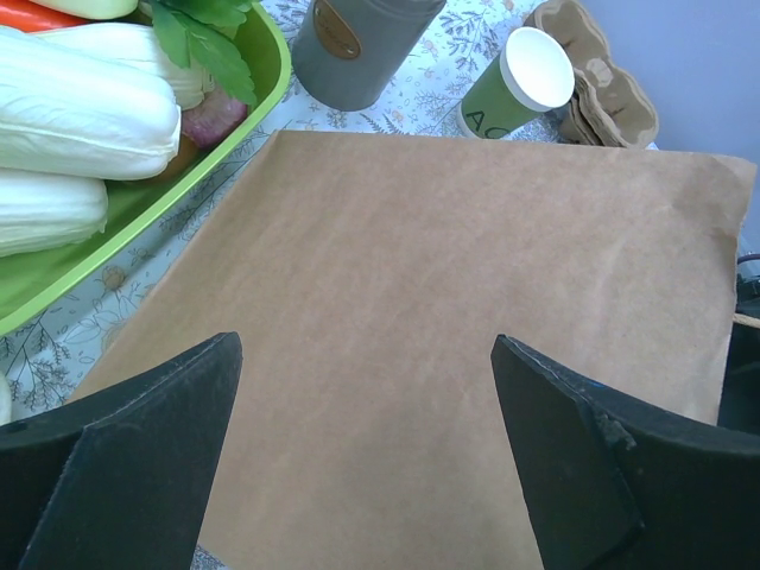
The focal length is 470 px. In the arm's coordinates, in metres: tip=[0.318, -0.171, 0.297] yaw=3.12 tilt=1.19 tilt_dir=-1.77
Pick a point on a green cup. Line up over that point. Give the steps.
Green cup: pixel (529, 82)
Going straight down, the gripper lands at: (237, 390)
Error right in the picture ≈ 0.238 m
Error up in the picture ≈ 0.300 m
Picture right, in the arm's axes = (cos(yaw), sin(yaw)) = (cos(3.12), sin(3.12)) = (-1.000, 0.022)
Picture up, in the arm's axes = (-sin(yaw), cos(yaw)) = (-0.022, -1.000)
Move = error right · picture right + error up · picture up = 0.238 · (-1.000, 0.022) + 0.300 · (-0.022, -1.000) = (-0.245, -0.295) m
Goal = tip + move = (0.318, -0.171) + (-0.245, -0.295) = (0.073, -0.466) m
Length of the move = √((-0.245)² + (-0.295)²) = 0.383 m
Lined up before moving (within 0.02 m)? 0.383 ≥ 0.02, so no
